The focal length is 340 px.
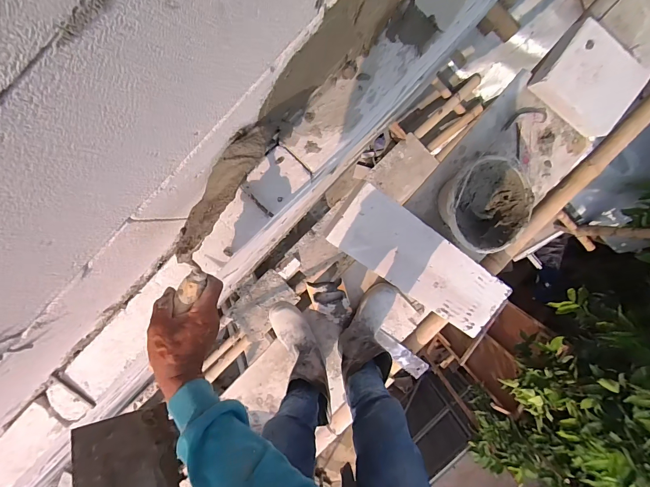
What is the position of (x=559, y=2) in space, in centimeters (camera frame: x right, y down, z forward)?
(141.2, -145.1, 204.6)

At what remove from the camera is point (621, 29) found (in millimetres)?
937

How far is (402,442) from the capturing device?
551 millimetres

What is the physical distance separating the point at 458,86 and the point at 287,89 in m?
2.560

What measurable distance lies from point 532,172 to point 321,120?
0.771m

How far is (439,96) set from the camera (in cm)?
261.2

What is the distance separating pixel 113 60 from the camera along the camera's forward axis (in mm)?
184

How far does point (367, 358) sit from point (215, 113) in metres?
0.671

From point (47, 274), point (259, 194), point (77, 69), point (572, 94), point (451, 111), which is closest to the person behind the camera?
point (77, 69)

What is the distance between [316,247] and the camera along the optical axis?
2738mm

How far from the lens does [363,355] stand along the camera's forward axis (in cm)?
84.5

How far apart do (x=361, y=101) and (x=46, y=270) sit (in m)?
0.465

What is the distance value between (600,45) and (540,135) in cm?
23.5

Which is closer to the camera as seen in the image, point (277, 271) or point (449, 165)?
point (449, 165)

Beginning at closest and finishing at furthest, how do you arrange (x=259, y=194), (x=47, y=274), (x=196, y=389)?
1. (x=47, y=274)
2. (x=196, y=389)
3. (x=259, y=194)

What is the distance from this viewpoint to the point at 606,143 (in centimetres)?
110.7

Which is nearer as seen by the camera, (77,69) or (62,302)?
(77,69)

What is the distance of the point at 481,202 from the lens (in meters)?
0.969

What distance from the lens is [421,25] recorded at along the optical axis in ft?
1.781

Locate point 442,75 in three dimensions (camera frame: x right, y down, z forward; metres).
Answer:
(0.884, -1.264, 2.565)

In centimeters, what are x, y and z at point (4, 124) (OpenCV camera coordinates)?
(-15.2, -5.7, 16.2)

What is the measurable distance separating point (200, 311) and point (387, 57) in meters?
0.477

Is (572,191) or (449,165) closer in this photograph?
(449,165)
